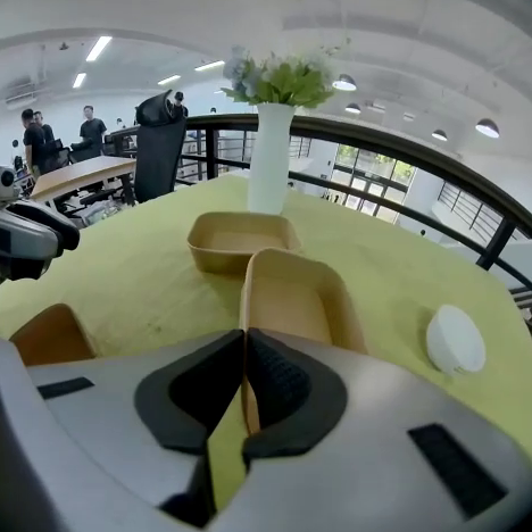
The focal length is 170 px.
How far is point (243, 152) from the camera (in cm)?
364.4
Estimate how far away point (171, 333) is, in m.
0.168
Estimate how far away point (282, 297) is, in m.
0.165
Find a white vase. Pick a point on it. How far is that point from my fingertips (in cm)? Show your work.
Where the fingertips would meet: pixel (237, 323), depth ≈ 10.7 cm
White vase: pixel (271, 160), depth ≈ 34.4 cm
Ahead = object depth - fingertip depth = 34.4 - 10.7 = 23.7 cm
Right of the fingertips ≈ 5.7 cm
Down from the fingertips ≈ -22.9 cm
Distance = √(ahead² + right² + down²) = √(23.7² + 5.7² + (-22.9)²) = 33.4 cm
